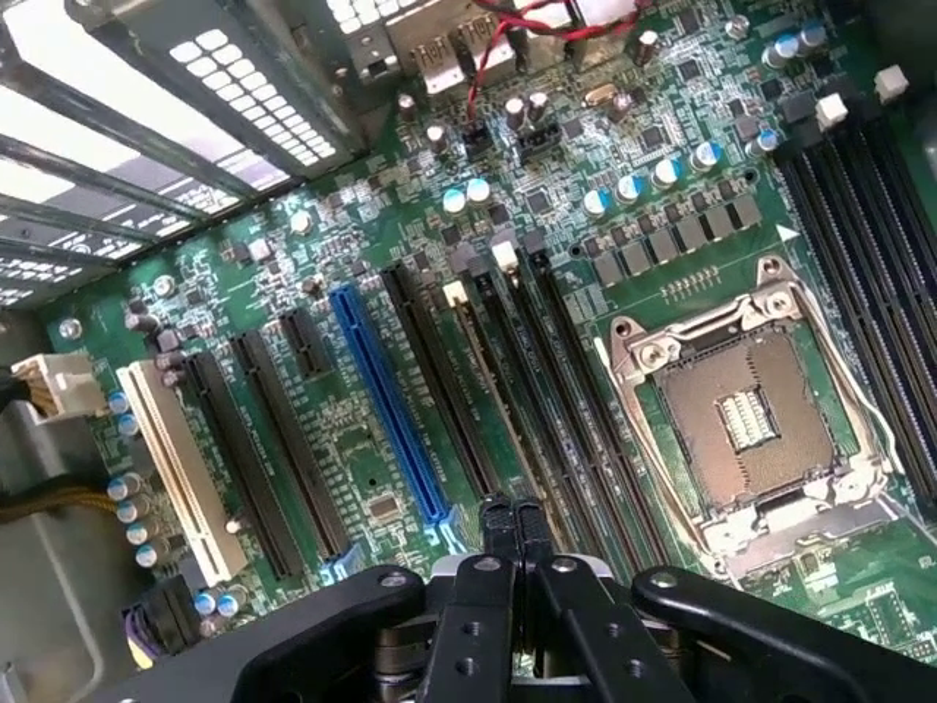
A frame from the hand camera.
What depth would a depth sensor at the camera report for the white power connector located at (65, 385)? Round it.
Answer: 0.20m
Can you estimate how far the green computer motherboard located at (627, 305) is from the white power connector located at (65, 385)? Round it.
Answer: 0.20m
